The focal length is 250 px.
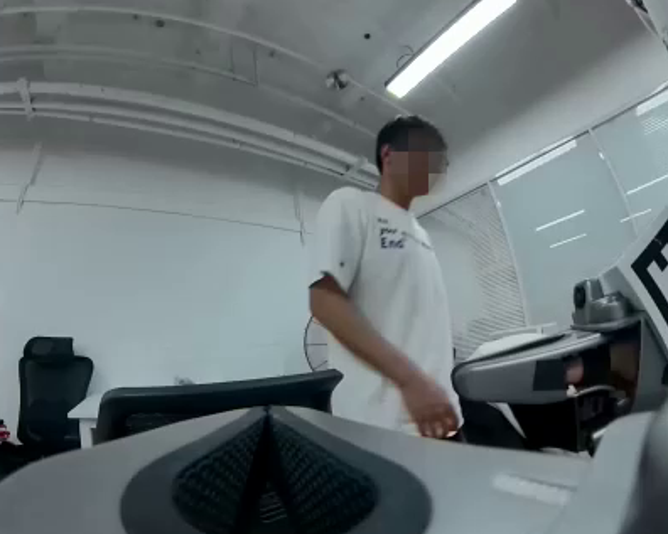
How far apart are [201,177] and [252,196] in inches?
21.07

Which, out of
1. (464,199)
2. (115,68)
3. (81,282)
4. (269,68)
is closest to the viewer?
(81,282)

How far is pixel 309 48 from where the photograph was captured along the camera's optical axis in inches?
92.58

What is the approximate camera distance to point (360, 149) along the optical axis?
373.2cm

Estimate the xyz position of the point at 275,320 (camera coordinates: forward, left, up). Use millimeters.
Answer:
(2156, 500, -477)

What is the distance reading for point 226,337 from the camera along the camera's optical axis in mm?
1824

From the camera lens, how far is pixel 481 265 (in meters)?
2.785

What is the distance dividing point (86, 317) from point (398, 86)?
9.916 feet

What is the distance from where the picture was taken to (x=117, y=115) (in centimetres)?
134.4

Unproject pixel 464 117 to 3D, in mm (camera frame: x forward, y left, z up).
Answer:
(3001, -1737, 1892)

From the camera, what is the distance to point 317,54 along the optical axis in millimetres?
2448

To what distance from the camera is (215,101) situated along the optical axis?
8.005ft

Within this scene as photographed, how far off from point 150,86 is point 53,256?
6.784 feet

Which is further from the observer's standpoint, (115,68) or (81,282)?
(115,68)

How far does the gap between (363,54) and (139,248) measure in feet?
10.136

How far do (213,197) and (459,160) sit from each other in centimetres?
287.9

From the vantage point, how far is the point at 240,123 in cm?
185.6

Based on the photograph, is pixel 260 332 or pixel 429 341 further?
pixel 260 332

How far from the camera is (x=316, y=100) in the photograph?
9.653ft

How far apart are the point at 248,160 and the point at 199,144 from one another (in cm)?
55.4

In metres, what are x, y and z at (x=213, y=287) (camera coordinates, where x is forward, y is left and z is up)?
(1.881, 0.963, -0.159)

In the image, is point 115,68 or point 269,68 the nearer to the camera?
point 115,68

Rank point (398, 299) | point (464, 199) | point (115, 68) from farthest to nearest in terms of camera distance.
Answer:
point (464, 199) > point (115, 68) > point (398, 299)
